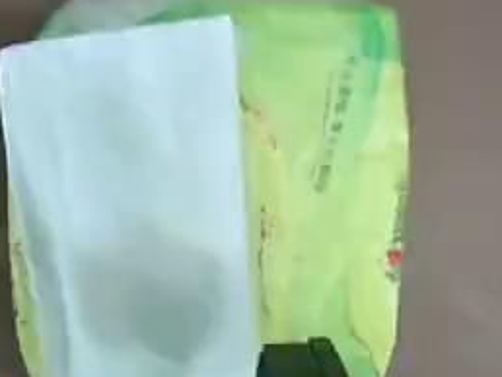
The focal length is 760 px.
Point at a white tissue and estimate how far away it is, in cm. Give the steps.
Position in the image: (121, 119)
Edges: (36, 306), (251, 286)
Size in the image = sqrt((251 - 36)**2 + (306 - 286)**2) = 216 px
True size ~ 5.0 cm
Depth = focal length * true size / size in the image = 760 * 5.0 / 216 = 17.6 cm
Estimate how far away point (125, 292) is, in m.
0.17
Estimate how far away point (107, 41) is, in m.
0.16
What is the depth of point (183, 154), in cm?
16.6
